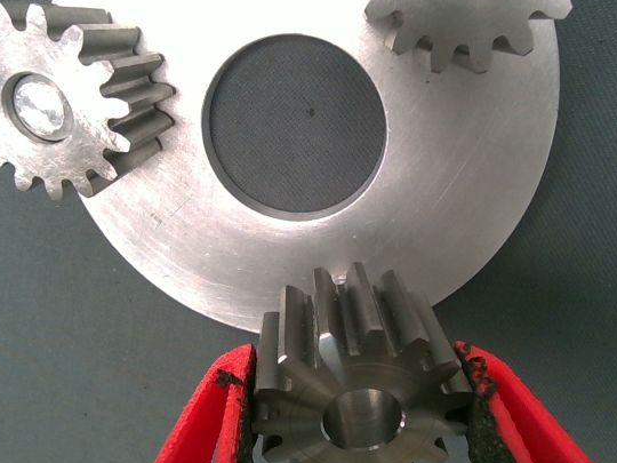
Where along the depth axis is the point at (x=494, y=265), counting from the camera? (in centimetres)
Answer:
Estimated at 14.4 centimetres.
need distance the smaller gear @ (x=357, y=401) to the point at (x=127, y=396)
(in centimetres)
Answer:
It's about 13.8 centimetres.
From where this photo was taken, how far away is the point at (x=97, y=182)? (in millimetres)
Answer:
109 millimetres, roughly.
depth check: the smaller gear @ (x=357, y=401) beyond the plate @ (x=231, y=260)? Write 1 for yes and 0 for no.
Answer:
0
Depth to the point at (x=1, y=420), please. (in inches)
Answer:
It's roughly 7.8 inches from the lens.
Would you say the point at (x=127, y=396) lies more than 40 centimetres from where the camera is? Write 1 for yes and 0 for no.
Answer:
0
